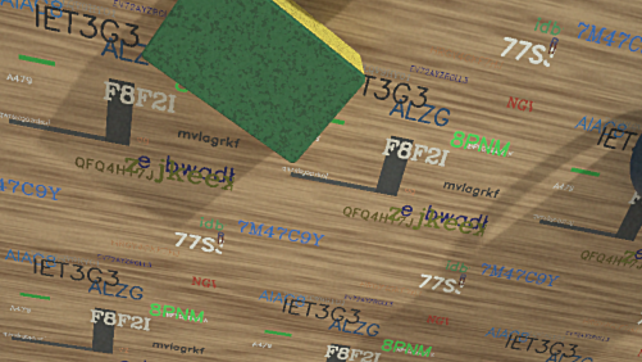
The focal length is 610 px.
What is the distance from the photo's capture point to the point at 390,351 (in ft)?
1.35

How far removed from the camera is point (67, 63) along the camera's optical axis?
1.054 feet

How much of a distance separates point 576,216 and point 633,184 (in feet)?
0.12

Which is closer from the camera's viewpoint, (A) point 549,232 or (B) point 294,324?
(A) point 549,232

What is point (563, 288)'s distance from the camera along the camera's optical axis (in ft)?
1.28

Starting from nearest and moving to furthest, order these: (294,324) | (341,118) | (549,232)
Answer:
(341,118) < (549,232) < (294,324)

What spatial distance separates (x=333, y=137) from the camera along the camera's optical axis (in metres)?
0.34

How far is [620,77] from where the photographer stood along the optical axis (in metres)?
0.33

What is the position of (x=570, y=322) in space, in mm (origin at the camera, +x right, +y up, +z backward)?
(168, -95, -403)

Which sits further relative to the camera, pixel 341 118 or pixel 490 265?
pixel 490 265

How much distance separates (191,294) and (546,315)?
233mm

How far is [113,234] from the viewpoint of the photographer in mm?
369

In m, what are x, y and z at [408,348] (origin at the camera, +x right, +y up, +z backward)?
(0.059, -0.114, -0.412)

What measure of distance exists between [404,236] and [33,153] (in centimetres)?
21.7

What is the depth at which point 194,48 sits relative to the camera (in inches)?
10.93

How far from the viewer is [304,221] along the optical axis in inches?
14.40

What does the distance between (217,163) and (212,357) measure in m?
0.14
